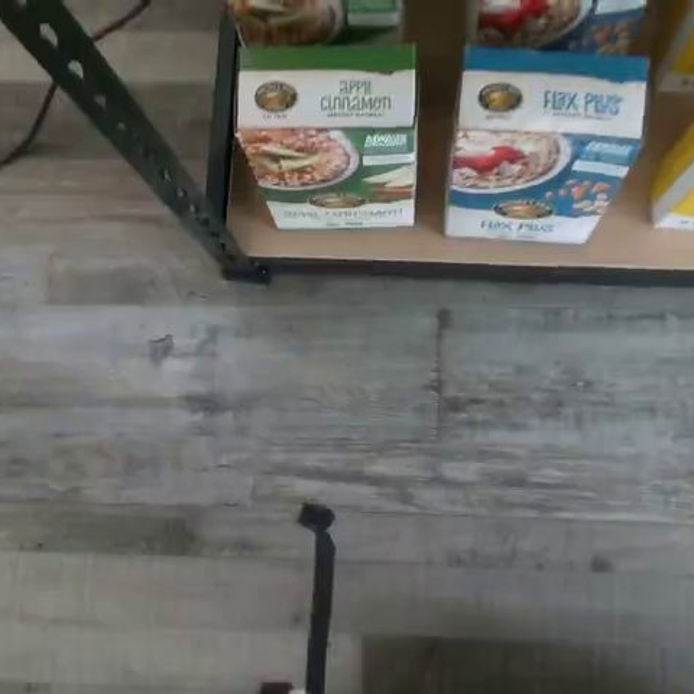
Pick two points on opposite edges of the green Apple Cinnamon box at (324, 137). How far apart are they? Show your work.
Real size ≈ 12.3 cm
Edges: (239, 139), (415, 136)
Size in pixels = sqrt((415 - 239)^2 + (139 - 136)^2) = 176 px
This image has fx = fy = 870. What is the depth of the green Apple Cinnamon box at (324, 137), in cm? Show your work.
Depth = focal length * real size / size in pixels = 870 * 12.3 / 176 = 60.8 cm
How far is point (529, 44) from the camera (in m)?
0.687
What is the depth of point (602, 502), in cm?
82.6
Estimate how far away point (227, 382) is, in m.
0.869
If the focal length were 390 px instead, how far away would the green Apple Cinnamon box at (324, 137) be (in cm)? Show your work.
Depth = focal length * real size / size in pixels = 390 * 12.3 / 176 = 27.3 cm
